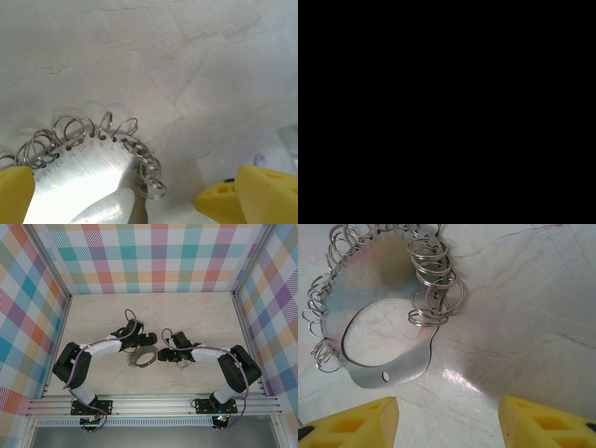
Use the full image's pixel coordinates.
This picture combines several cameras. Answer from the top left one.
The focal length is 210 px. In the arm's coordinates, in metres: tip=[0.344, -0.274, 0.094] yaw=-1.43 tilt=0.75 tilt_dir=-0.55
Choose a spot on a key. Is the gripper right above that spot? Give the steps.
Key: at (259, 158)
Going straight down, the gripper lands at: (84, 154)
Error right in the image ≈ 0.230 m
Error up in the image ≈ -0.026 m
Image right, in the arm's axes = (cos(yaw), sin(yaw)) = (cos(-1.43), sin(-1.43)) = (0.140, -0.990)
Image up, in the arm's axes = (-sin(yaw), cos(yaw)) = (0.990, 0.140)
Move = error right × image right + error up × image up = 0.230 × (0.140, -0.990) + (-0.026) × (0.990, 0.140) = (0.006, -0.231) m
Target = tip + move = (0.344, -0.274) + (0.006, -0.231) = (0.350, -0.505) m
Length of the move = √(0.006² + (-0.231)²) = 0.231 m
Lined up (within 0.02 m)? 0.231 ≥ 0.02, so no
